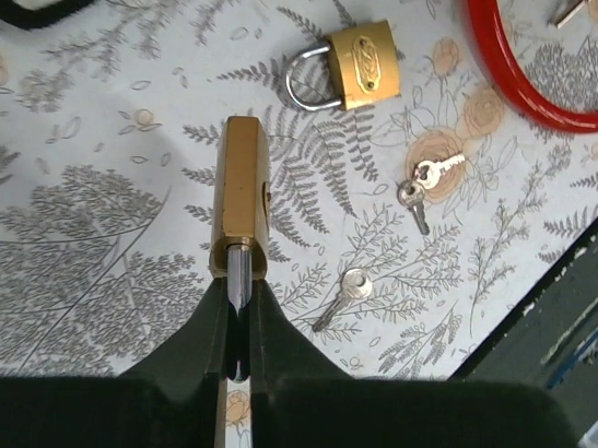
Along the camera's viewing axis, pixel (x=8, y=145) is 7 in out.
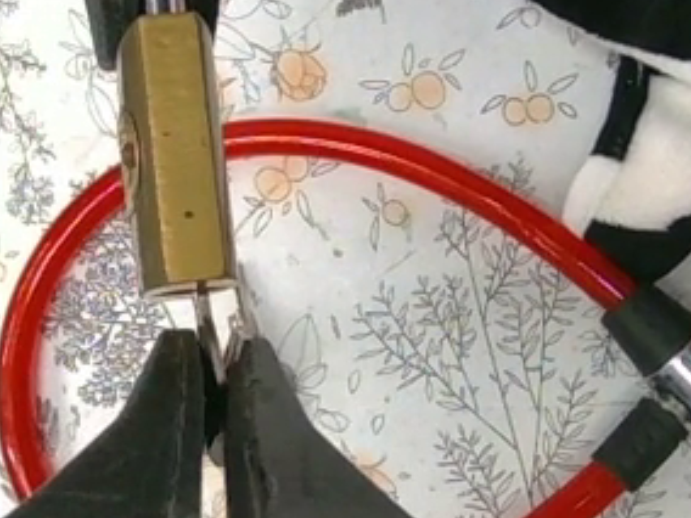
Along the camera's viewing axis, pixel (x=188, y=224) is 5 in out.
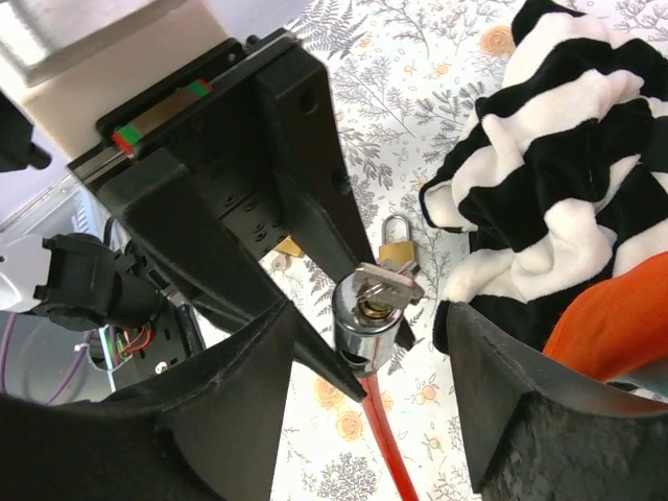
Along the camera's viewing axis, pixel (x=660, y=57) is 15 in out.
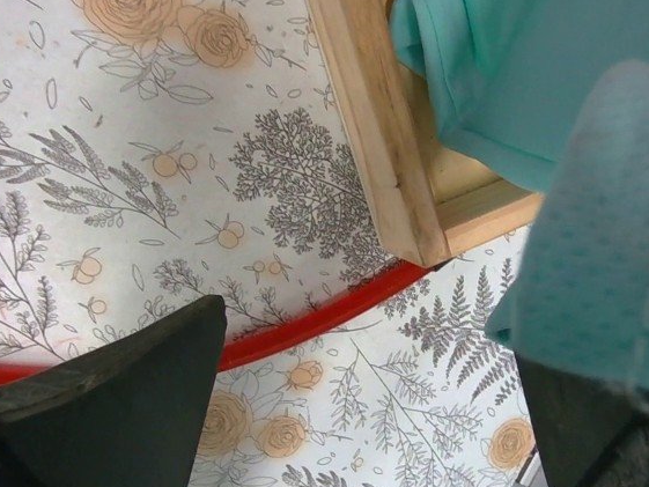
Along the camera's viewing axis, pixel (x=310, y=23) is 10 in out.
